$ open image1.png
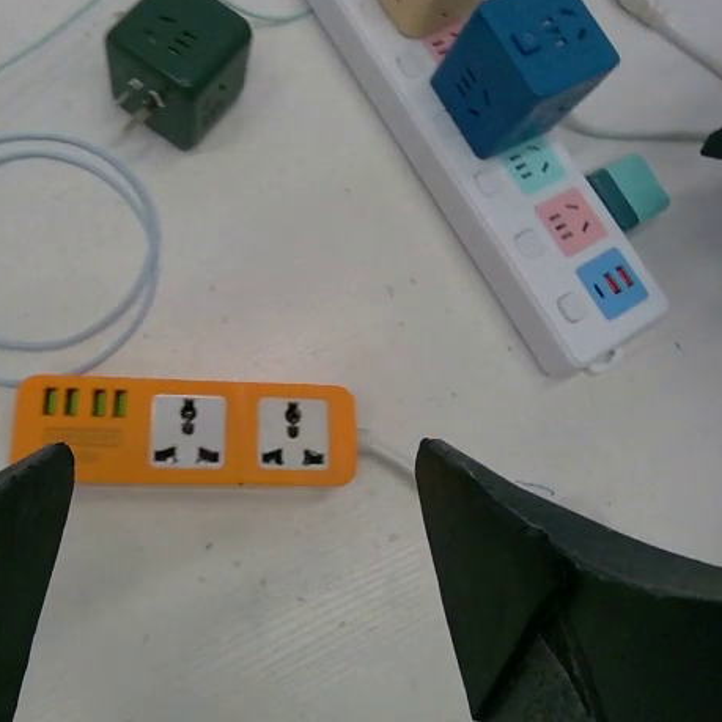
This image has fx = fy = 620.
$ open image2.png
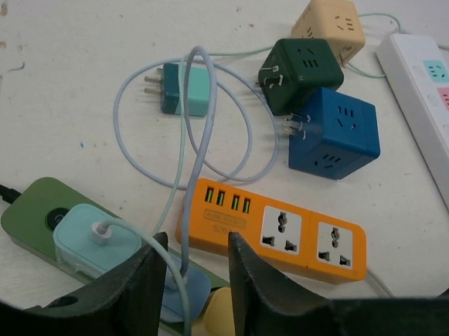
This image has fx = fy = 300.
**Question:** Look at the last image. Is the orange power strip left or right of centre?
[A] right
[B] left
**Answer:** A

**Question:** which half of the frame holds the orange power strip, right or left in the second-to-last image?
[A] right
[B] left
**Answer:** B

